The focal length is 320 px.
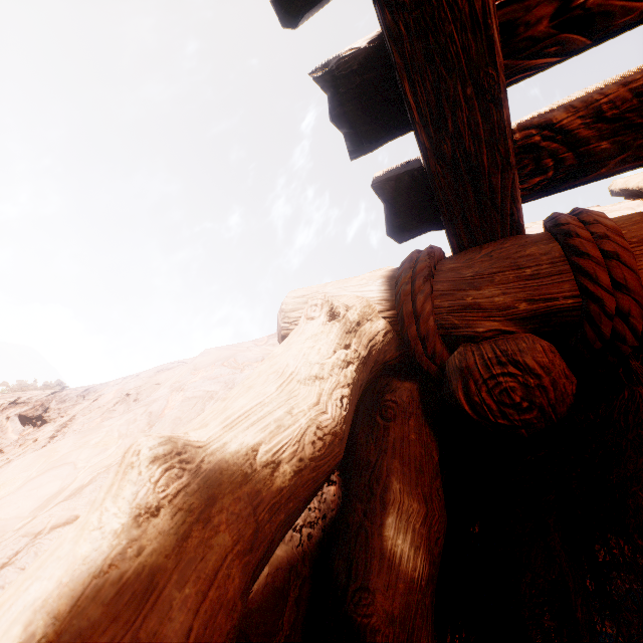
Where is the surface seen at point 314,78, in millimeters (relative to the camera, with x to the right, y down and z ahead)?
(-24, -887, 1176)

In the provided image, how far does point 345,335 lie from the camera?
44.5 inches

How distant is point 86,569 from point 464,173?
141cm

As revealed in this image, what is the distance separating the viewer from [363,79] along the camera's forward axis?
1.12m

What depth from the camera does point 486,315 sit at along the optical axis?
1132mm

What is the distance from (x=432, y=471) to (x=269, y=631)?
74cm

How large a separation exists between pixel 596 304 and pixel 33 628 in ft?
4.44

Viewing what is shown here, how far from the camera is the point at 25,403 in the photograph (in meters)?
2.94

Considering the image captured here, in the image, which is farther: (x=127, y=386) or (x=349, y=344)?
(x=127, y=386)

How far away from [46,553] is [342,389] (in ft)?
2.31

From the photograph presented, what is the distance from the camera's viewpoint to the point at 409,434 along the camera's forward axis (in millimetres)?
1231

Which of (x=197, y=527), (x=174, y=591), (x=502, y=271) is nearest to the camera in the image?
(x=174, y=591)

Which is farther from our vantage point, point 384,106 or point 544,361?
point 384,106

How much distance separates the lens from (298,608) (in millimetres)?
1119

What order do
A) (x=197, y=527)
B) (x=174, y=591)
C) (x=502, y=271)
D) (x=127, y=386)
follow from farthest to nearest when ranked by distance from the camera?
1. (x=127, y=386)
2. (x=502, y=271)
3. (x=197, y=527)
4. (x=174, y=591)

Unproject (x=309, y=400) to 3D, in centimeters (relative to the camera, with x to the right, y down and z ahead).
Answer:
(-3, 21, 87)

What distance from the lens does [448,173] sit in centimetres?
117

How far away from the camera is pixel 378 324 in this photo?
1.28 metres

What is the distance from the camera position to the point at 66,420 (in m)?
2.82

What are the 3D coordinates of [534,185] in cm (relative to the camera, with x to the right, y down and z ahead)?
(81, -52, 122)

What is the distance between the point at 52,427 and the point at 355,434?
9.23 ft

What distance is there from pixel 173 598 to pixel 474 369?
1000mm

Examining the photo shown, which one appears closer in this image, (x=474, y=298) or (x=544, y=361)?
(x=544, y=361)
